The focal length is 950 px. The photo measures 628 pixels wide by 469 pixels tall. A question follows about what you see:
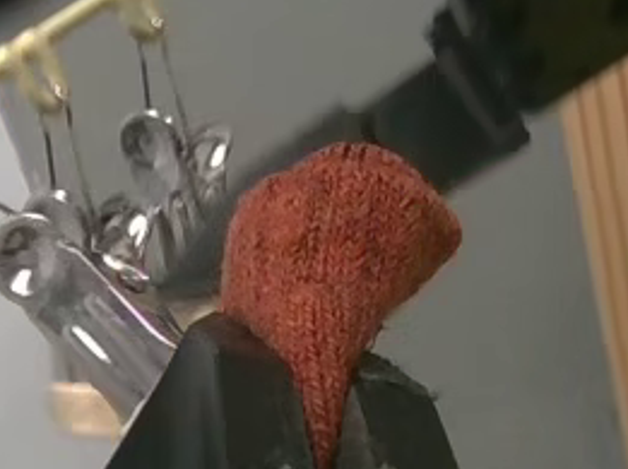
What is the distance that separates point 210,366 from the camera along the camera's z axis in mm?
75

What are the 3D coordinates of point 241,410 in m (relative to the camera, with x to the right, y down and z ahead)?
(-0.006, 0.013, 0.070)

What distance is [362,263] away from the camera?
8.7cm

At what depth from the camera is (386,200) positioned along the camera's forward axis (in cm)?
9.2

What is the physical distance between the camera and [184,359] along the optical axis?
7.9cm

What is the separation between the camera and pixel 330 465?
0.240 ft

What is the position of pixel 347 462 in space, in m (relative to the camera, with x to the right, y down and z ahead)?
(0.003, 0.018, 0.072)

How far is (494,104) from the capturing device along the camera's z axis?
0.16m

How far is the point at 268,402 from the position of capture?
7.2cm

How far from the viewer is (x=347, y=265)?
86 mm

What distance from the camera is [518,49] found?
0.455 feet
